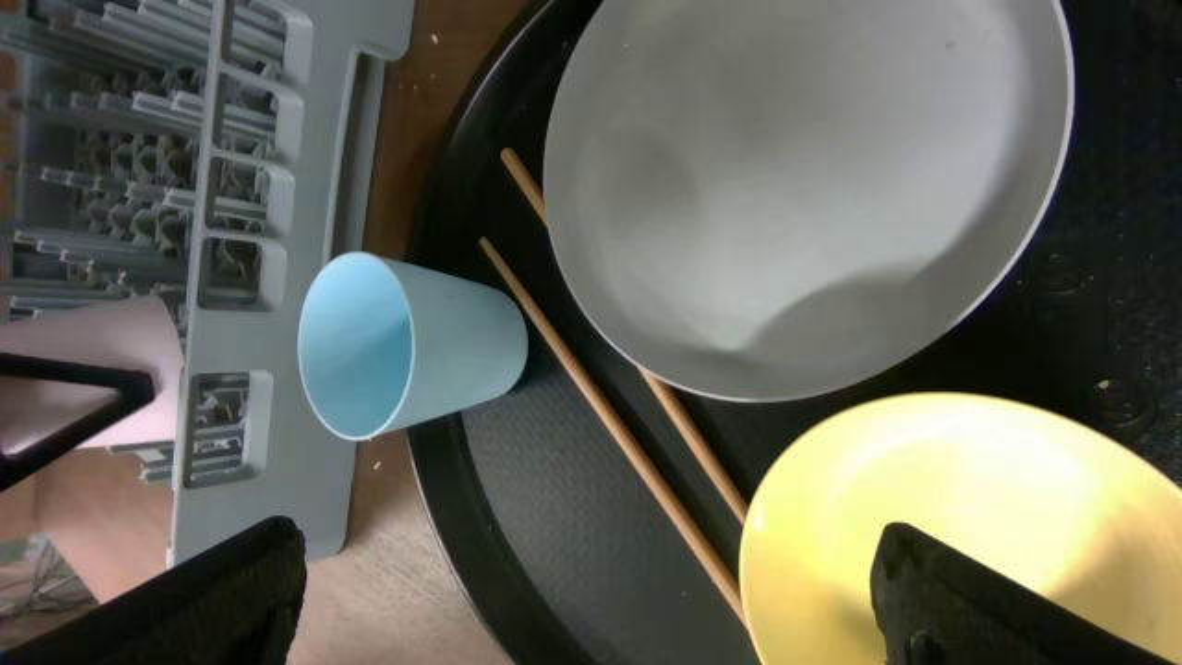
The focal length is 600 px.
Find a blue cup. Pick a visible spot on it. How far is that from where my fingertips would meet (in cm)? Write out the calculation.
Where the fingertips would meet: pixel (584, 551), depth ≈ 9.5 cm
Blue cup: pixel (420, 340), depth ≈ 22.6 cm
Forward = object depth − fingertip depth = 22.6 − 9.5 = 13.1 cm
Right of the fingertips ≈ -6.2 cm
Down from the fingertips ≈ -3.1 cm
Straight-line distance = √(forward² + right² + down²) = √(13.1² + (-6.2)² + (-3.1)²) = 14.8 cm
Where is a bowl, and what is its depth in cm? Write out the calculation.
Position in the image: (806, 146)
Edge pixels: (547, 200), (1048, 200)
Apparent size = 1048 − 547 = 501 px
Actual size ≈ 18.1 cm
Depth = focal length × actual size ÷ apparent size = 600 × 18.1 ÷ 501 = 21.7 cm
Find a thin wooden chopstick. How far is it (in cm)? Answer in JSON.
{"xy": [523, 178], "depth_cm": 29.5}
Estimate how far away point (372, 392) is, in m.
0.273
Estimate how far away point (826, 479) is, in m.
0.195
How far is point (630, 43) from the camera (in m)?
0.255
